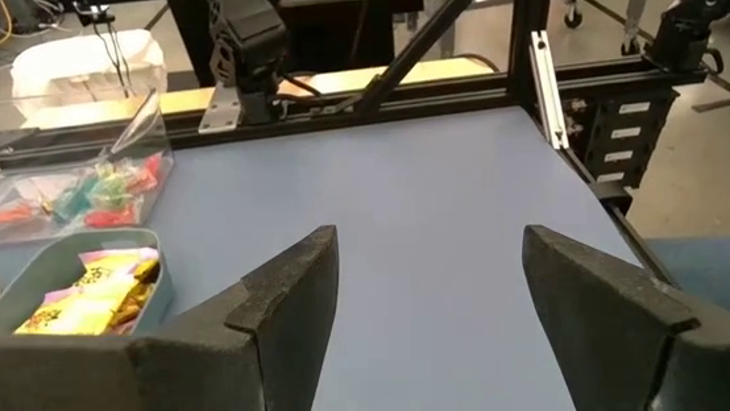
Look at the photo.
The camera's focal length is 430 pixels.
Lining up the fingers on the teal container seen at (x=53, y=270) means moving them 0.30 metres left and 0.14 metres down.
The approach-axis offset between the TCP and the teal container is 0.21 metres.
